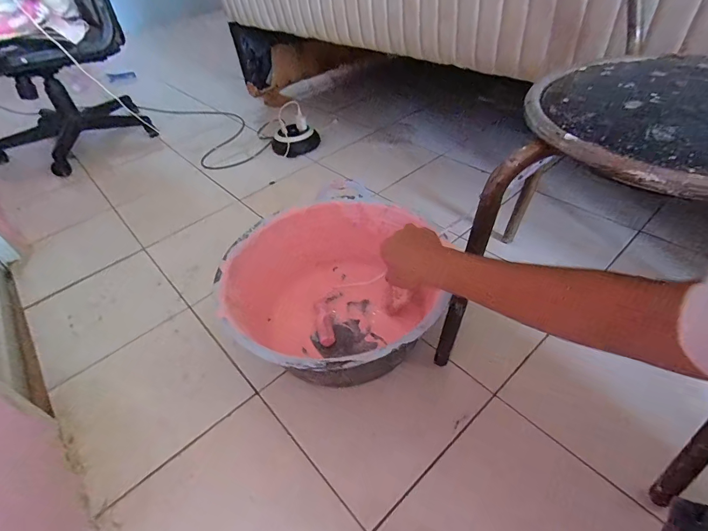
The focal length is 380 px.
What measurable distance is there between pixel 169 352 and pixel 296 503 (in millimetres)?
408

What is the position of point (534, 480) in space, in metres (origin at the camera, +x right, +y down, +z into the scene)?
(0.274, 0.326, 0.580)

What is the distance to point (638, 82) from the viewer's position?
41.3 cm

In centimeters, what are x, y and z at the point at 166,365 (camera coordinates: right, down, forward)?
(-37.8, 20.2, 77.0)

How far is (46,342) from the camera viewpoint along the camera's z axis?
33.54 inches

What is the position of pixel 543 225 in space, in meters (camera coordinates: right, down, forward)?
(0.507, -0.106, 1.023)

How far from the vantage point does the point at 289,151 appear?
1388mm

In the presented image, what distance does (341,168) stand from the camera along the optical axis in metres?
1.335

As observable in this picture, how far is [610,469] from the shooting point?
22.27 inches

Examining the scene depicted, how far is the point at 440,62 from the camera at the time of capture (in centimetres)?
89.3

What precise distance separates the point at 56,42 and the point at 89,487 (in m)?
1.380

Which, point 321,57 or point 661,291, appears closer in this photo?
point 661,291

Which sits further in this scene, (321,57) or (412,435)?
(321,57)

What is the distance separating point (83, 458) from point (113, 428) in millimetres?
58

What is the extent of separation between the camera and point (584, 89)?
42.3cm

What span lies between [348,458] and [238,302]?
1.083 ft

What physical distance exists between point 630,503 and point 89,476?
829 millimetres

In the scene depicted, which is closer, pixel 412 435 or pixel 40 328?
pixel 412 435

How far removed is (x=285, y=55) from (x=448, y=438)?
1.787 meters

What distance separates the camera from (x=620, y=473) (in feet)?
1.838

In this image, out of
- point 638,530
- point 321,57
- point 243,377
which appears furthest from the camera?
point 321,57

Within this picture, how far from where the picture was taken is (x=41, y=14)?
129.4 cm

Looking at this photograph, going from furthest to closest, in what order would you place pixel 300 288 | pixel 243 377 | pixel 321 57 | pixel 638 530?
pixel 321 57 → pixel 300 288 → pixel 243 377 → pixel 638 530
